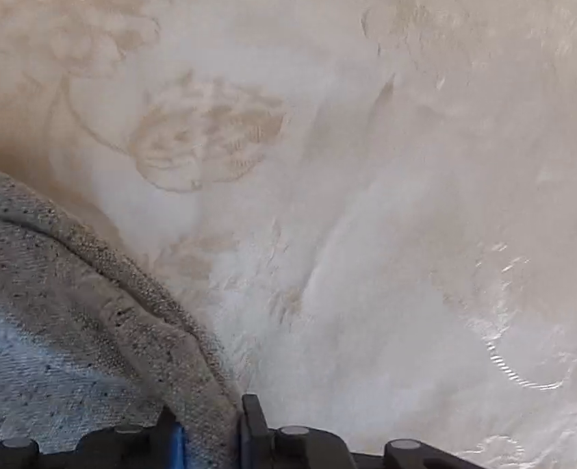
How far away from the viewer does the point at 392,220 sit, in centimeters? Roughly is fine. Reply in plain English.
From the viewpoint of this photo, the point at 392,220 is 21 cm away.
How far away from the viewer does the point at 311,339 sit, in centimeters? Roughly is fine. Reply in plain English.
From the viewpoint of this photo, the point at 311,339 is 19 cm away.
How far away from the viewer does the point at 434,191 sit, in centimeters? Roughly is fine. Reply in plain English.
From the viewpoint of this photo, the point at 434,191 is 21 cm away.
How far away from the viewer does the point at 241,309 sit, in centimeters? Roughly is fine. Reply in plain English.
From the viewpoint of this photo, the point at 241,309 is 19 cm away.
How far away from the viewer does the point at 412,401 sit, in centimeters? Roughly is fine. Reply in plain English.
From the viewpoint of this photo, the point at 412,401 is 19 cm away.
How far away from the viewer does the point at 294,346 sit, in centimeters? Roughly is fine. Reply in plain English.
From the viewpoint of this photo, the point at 294,346 is 19 cm away.
